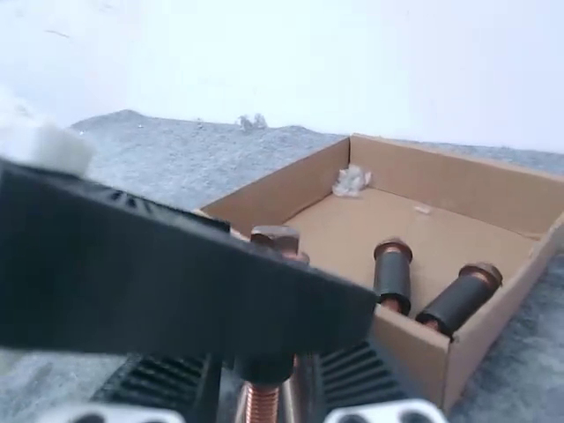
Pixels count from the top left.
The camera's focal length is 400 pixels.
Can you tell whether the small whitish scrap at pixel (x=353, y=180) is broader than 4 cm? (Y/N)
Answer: N
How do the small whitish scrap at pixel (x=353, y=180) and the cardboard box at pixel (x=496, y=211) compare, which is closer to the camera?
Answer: The cardboard box.
